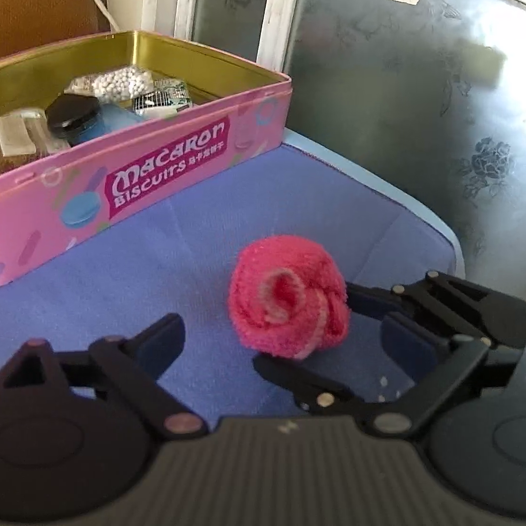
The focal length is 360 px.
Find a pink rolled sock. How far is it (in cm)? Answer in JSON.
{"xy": [289, 308], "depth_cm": 15.1}
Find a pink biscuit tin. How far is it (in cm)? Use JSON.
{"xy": [42, 204], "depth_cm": 15.6}
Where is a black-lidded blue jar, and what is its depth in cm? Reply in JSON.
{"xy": [82, 122], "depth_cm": 21.8}
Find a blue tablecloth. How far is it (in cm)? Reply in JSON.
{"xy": [127, 283], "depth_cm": 18.3}
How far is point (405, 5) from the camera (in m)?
0.311
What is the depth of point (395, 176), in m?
0.428
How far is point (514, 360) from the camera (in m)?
0.077
